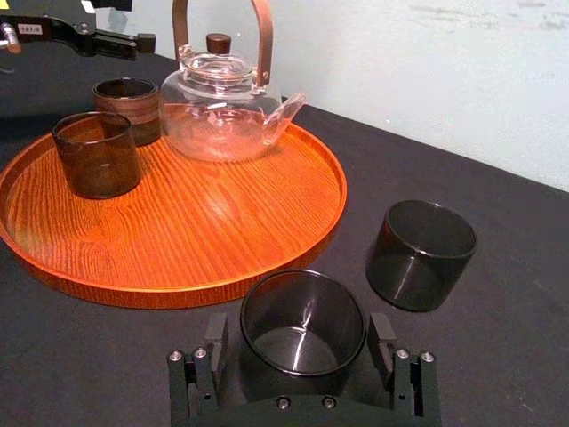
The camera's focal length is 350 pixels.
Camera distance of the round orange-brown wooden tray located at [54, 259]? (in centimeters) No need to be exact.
About 26 cm.

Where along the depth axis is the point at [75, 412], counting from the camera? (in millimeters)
188 mm from the camera.

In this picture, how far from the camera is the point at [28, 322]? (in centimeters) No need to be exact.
I'd say 23 cm.

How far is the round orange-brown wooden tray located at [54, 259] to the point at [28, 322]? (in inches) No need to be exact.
The distance is about 2 in.

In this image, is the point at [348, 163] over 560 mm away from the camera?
no

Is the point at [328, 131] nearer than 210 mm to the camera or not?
no

